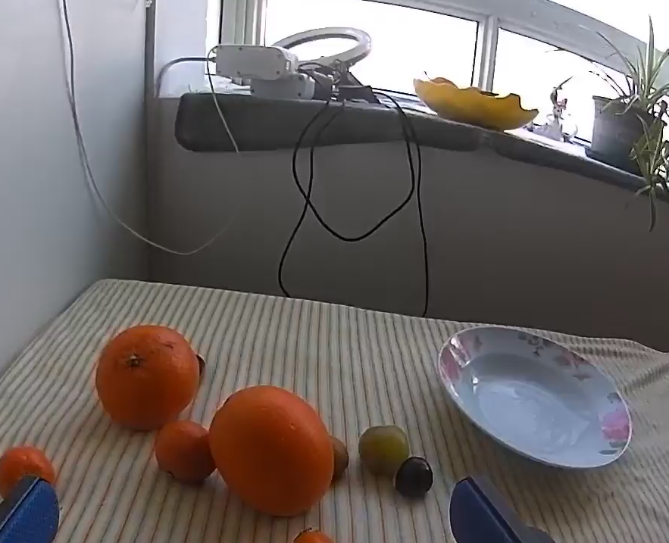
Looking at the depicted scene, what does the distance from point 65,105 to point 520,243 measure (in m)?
0.623

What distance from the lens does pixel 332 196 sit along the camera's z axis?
25.20 inches

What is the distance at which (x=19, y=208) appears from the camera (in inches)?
12.97

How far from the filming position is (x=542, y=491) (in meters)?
0.277

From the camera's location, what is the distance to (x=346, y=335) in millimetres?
422

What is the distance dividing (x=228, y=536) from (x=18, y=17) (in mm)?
418

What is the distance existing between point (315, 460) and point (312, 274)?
1.529 ft

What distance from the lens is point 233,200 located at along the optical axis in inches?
25.05

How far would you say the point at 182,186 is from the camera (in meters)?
0.631

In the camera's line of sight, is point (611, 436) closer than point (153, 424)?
No

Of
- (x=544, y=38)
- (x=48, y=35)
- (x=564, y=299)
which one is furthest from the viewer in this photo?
(x=544, y=38)

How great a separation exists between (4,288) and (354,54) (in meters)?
0.806

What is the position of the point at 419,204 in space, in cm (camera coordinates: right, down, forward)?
(12.1, -9.5, 64.8)

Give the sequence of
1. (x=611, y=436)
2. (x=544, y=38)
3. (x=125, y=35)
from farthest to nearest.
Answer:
(x=544, y=38) > (x=125, y=35) > (x=611, y=436)

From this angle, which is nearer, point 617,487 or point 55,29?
point 617,487

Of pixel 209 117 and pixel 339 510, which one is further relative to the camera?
pixel 209 117

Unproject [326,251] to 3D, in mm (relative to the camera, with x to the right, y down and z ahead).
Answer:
(-12, -29, 670)

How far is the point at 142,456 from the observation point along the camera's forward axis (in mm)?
256

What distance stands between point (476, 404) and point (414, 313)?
372mm

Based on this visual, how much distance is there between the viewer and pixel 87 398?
0.297 meters

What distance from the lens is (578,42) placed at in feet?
3.964

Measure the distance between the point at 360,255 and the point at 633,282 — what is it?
1.615 feet

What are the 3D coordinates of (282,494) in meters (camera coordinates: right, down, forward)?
(-0.025, 0.114, 0.219)
